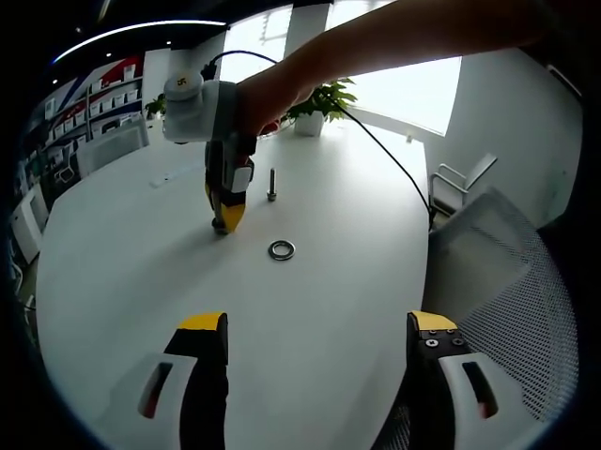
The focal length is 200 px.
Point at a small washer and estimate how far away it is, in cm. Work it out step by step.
Location: (283, 243)
Opposite edges: (269, 250), (295, 250)
Size in pixels = 295 - 269 = 26 px
True size ≈ 3.6 cm
Distance from the camera = focal length × true size / size in pixels = 200 × 3.6 / 26 = 27.7 cm
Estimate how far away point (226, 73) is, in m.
2.96
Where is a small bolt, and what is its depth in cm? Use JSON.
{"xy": [272, 194], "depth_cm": 36.2}
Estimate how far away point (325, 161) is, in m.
0.58
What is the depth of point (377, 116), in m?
2.15
